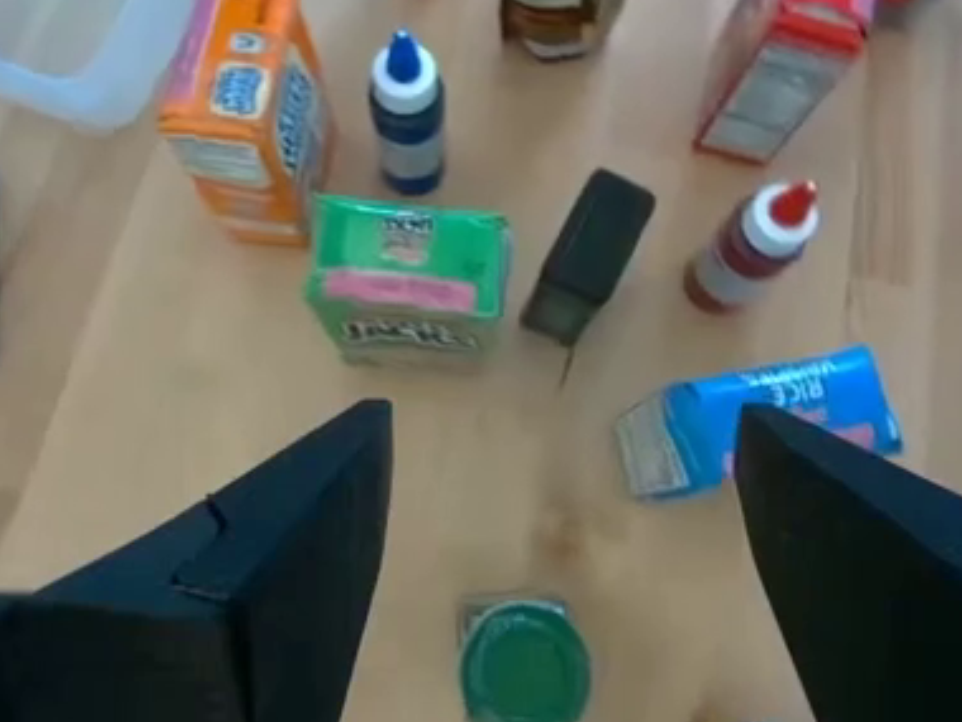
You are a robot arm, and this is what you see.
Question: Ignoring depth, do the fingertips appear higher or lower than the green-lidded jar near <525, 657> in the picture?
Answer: higher

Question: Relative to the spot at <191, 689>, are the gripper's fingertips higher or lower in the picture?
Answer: higher

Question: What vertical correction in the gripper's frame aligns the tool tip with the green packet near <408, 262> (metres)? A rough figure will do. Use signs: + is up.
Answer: -0.03

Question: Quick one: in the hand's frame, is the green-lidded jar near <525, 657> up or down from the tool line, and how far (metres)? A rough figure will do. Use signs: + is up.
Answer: -0.15

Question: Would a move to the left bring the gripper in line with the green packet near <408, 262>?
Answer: yep

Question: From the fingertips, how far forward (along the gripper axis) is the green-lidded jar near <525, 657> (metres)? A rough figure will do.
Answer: 0.12

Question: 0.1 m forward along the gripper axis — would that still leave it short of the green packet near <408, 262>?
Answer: yep

